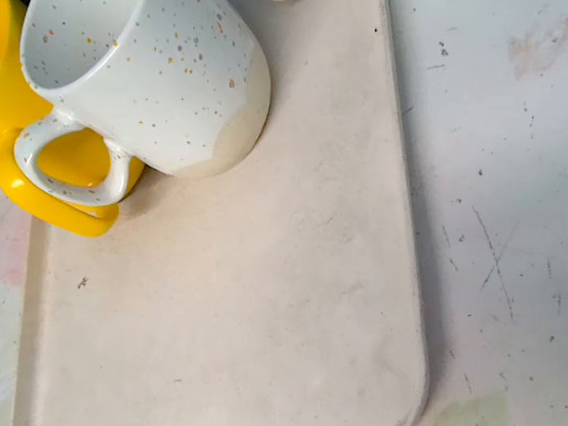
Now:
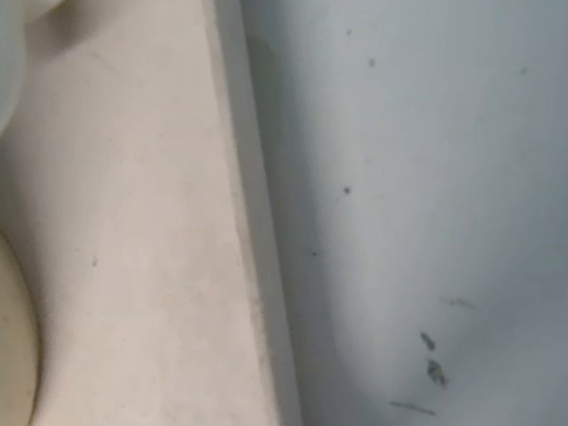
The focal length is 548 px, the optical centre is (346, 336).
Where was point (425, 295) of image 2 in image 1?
[442, 27]
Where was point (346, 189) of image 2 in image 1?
[416, 6]
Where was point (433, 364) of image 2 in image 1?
[445, 46]
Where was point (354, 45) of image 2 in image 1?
out of view
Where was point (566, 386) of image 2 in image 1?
[488, 36]
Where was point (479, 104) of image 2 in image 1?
out of view
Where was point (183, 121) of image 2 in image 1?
out of view
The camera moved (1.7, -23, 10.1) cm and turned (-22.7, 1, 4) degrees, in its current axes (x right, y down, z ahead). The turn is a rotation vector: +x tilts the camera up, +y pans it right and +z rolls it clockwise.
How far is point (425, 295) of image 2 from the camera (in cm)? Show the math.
In image 1: (442, 27)
Lens distortion: small, but non-square pixels can throw off triangulation
Depth ≈ 9.0 cm
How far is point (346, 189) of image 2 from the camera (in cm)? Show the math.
In image 1: (416, 6)
Lens distortion: small, but non-square pixels can throw off triangulation
Depth ≈ 9.3 cm
